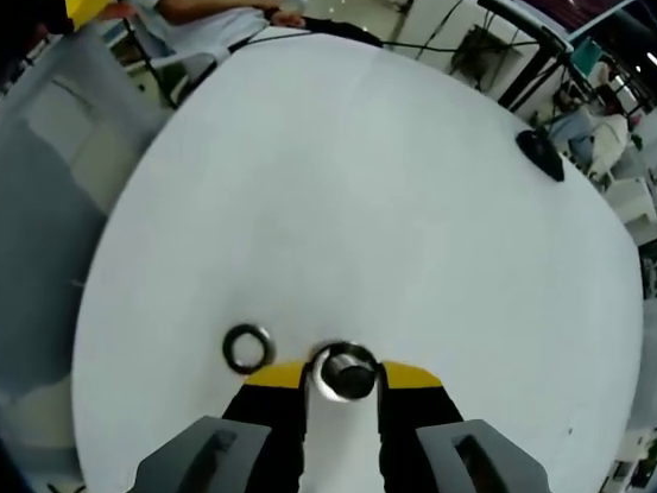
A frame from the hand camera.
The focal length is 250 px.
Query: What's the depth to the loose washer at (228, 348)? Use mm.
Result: Around 149 millimeters
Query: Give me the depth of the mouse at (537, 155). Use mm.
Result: Around 251 millimeters
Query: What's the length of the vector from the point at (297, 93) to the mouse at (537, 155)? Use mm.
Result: Around 333 millimeters
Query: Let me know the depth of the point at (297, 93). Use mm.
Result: Around 228 millimeters
